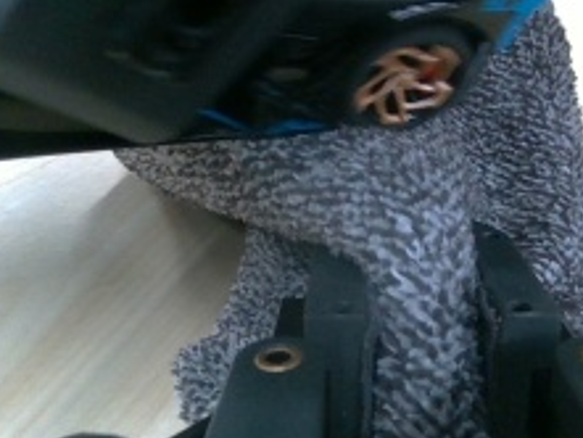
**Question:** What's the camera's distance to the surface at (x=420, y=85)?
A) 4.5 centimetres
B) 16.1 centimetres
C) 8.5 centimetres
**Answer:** C

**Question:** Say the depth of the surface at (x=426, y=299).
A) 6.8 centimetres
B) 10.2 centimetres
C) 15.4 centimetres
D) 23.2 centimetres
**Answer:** A

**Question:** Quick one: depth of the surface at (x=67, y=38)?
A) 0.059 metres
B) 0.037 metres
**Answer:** A

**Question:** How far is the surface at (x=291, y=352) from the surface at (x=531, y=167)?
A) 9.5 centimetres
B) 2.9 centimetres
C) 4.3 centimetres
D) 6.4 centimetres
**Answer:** D

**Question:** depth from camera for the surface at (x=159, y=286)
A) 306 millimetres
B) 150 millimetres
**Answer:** B

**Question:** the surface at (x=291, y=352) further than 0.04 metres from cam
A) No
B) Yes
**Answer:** B

